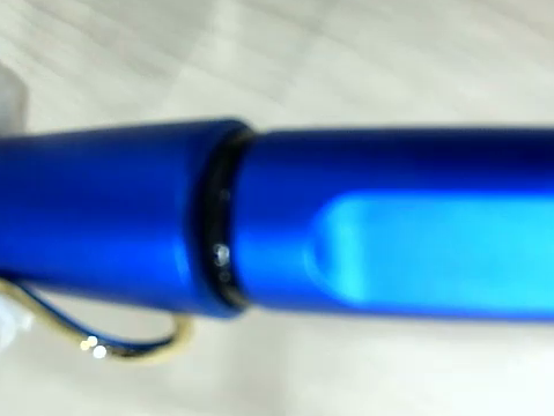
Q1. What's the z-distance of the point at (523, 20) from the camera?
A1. ~7.0cm

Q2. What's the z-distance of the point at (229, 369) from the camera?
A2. ~7.6cm

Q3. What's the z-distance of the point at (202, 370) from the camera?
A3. ~7.8cm

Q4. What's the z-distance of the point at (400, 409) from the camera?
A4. ~7.1cm

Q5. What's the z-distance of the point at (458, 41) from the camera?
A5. ~7.1cm

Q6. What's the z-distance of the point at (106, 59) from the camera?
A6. ~9.2cm

